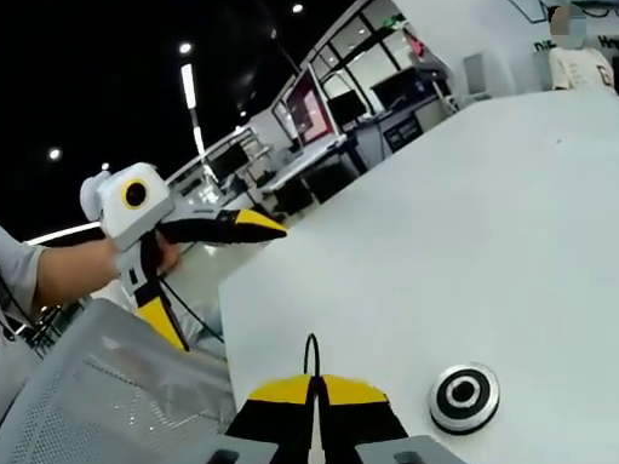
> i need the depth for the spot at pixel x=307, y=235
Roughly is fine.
0.5 metres
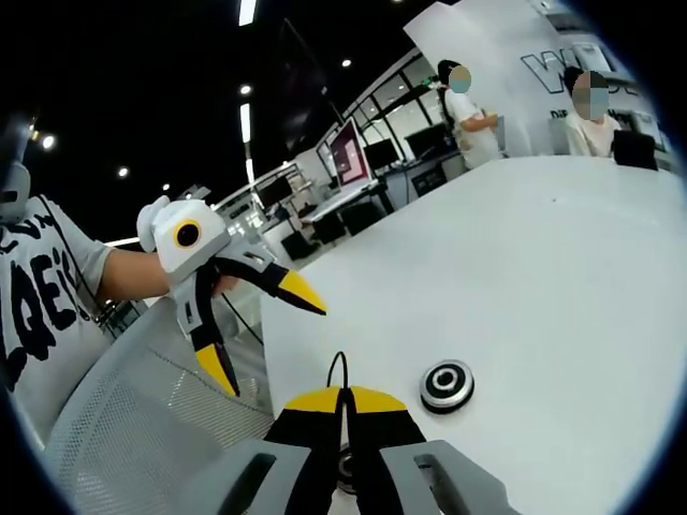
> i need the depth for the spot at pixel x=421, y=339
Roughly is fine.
0.2 metres
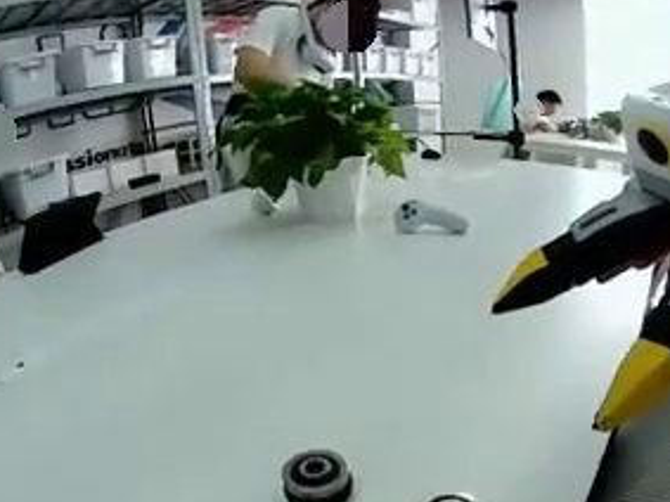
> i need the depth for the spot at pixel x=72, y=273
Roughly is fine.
0.9 metres
